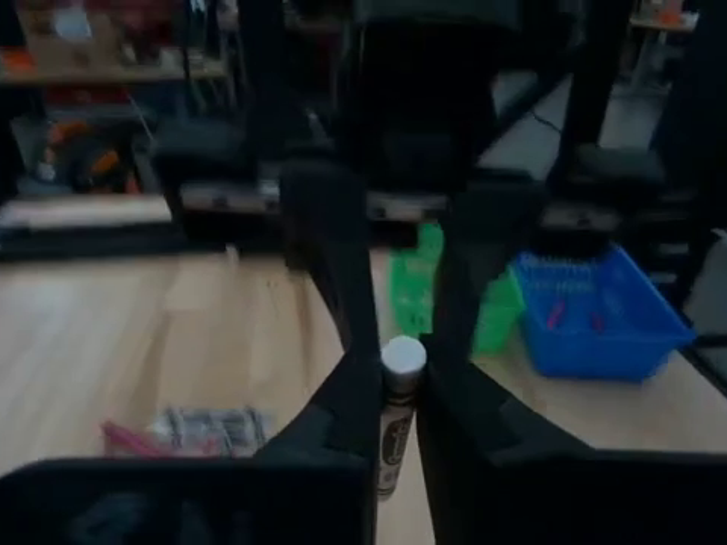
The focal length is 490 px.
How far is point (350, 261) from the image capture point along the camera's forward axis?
0.16 metres

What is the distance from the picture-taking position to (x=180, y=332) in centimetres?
45.7

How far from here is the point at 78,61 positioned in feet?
7.19

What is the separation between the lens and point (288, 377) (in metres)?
0.41

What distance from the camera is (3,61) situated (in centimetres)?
223.7

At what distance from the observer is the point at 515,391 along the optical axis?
0.39 m

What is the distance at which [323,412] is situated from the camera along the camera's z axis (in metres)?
0.07

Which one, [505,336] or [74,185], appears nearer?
[505,336]

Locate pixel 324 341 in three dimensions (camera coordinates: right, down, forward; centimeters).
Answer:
(-3.5, 6.3, 44.7)

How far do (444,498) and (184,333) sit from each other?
0.42 m

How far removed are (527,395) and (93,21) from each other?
8.248 feet

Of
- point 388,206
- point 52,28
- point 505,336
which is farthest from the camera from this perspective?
point 52,28

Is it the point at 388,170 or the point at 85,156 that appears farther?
the point at 85,156

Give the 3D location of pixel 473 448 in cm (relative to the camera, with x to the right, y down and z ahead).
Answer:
(1.4, 2.3, 6.4)

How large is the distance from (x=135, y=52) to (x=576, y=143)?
8.182ft

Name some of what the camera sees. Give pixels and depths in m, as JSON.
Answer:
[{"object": "silver-grey crayon", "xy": [397, 412], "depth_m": 0.096}]

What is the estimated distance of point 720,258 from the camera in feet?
7.45

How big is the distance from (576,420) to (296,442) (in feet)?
1.19
